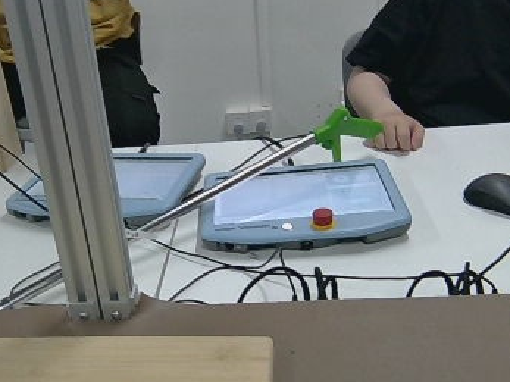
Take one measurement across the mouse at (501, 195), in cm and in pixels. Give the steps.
Physical size ≈ 5.9 cm
Edges: (497, 212), (507, 175)
Apparent size = √((507 - 497)² + (212 - 175)²) = 38 px
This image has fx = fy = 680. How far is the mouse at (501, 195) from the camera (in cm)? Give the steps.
Depth = focal length × physical size / apparent size = 680 × 5.9 / 38 = 105.6 cm
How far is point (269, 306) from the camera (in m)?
0.666
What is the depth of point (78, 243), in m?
0.631
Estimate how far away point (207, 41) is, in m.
2.458
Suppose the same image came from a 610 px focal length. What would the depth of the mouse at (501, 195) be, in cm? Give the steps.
Depth = focal length × physical size / apparent size = 610 × 5.9 / 38 = 94.7 cm
